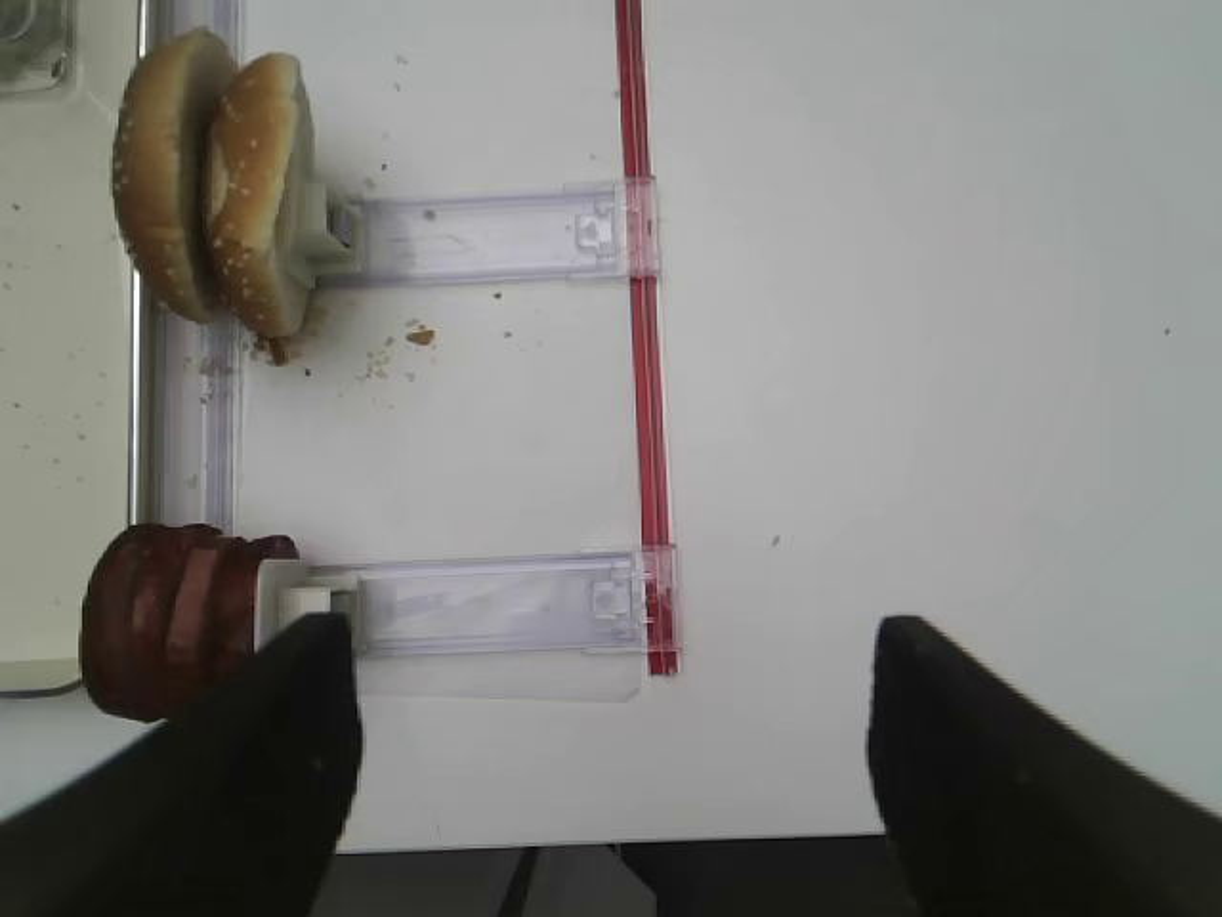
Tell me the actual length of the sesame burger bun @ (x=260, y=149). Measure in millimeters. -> Approximately 87 mm
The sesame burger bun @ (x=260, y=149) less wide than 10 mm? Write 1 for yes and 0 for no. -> 0
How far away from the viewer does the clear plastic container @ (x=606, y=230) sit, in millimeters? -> Approximately 363 mm
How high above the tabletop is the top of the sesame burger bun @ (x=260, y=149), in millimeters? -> Approximately 85 mm
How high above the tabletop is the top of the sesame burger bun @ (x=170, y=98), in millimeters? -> Approximately 97 mm
